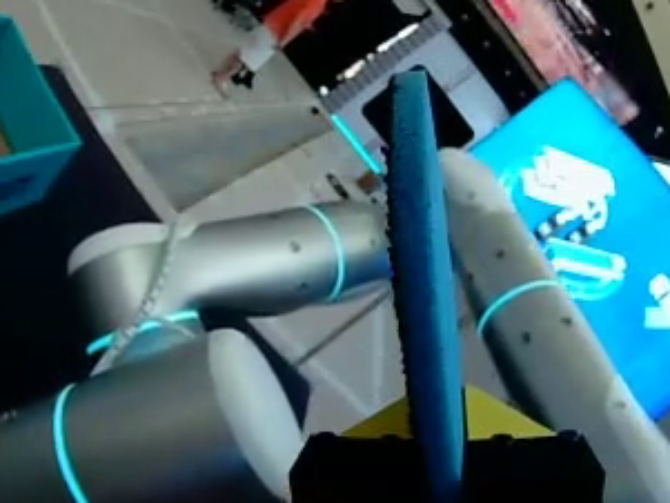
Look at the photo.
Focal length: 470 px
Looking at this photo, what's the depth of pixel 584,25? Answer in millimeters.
About 5664 millimeters.

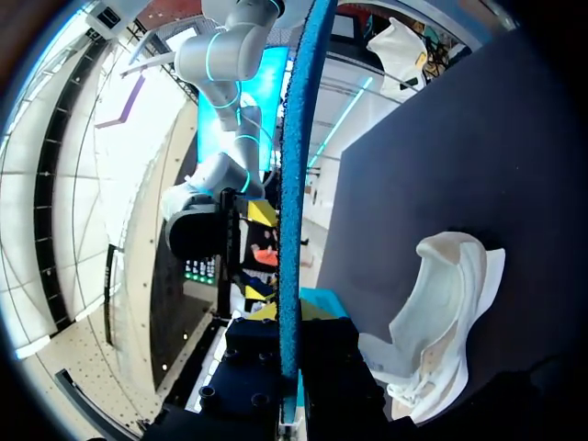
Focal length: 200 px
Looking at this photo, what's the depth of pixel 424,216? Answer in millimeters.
About 308 millimeters.

